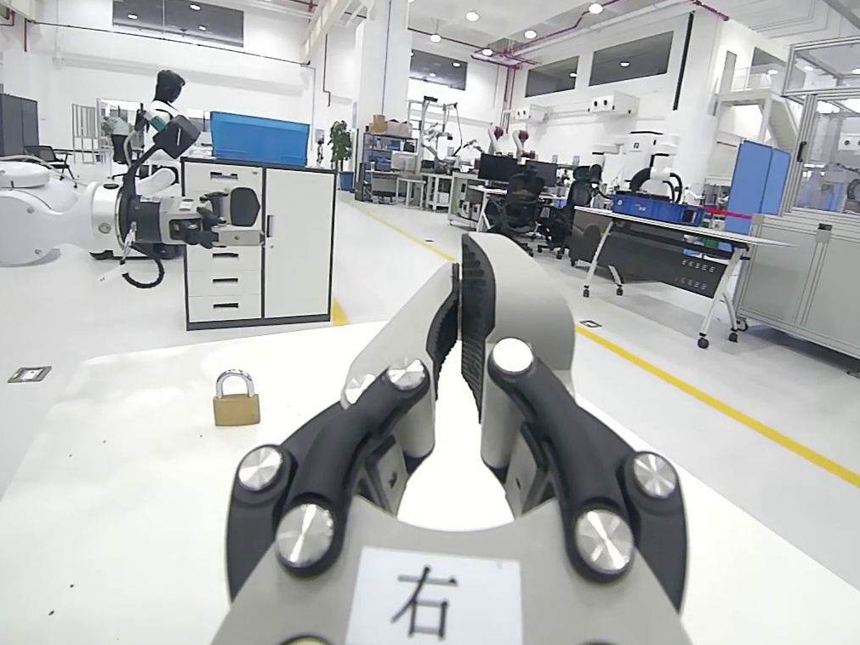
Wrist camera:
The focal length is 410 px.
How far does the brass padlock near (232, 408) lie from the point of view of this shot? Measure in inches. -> 17.1in
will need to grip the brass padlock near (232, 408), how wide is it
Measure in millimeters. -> 46mm
